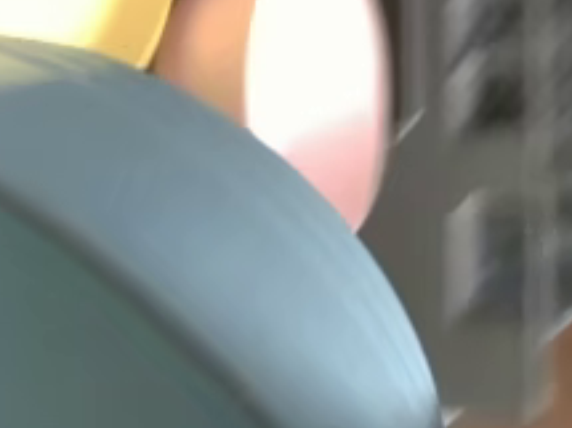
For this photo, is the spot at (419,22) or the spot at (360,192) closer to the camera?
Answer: The spot at (360,192)
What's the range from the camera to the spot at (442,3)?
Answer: 42.7cm
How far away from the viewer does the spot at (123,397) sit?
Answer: 13.4cm
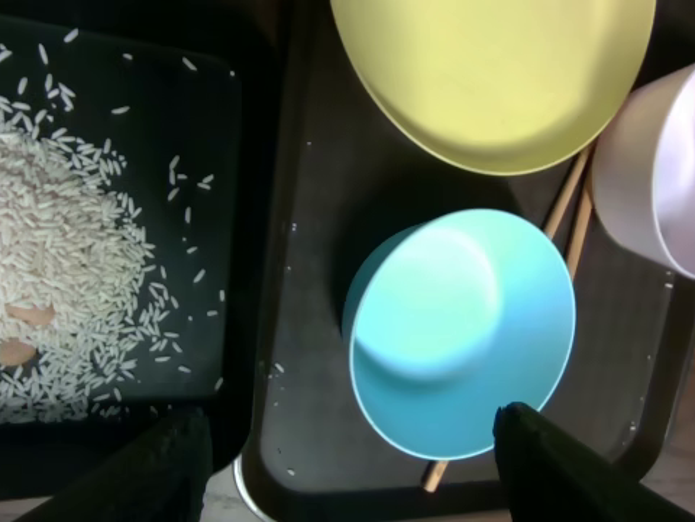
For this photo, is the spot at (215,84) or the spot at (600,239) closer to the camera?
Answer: The spot at (215,84)
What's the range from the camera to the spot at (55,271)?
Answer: 19.4cm
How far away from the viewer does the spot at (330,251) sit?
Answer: 23.6cm
